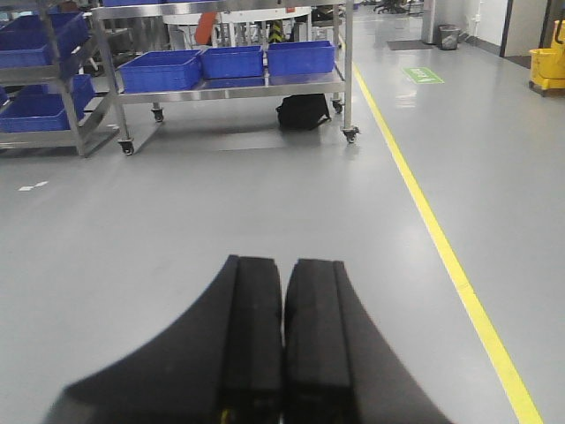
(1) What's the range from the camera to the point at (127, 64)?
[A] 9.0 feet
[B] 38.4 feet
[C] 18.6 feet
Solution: [A]
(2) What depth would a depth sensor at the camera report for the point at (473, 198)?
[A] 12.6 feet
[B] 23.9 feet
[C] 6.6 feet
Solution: [C]
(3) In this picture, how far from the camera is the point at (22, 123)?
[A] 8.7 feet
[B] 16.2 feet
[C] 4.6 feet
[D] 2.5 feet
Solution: [A]
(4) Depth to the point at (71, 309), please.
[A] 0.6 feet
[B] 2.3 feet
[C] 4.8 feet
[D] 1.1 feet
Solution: [C]
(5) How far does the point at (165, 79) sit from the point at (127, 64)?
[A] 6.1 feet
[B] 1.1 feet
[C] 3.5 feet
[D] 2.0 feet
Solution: [B]
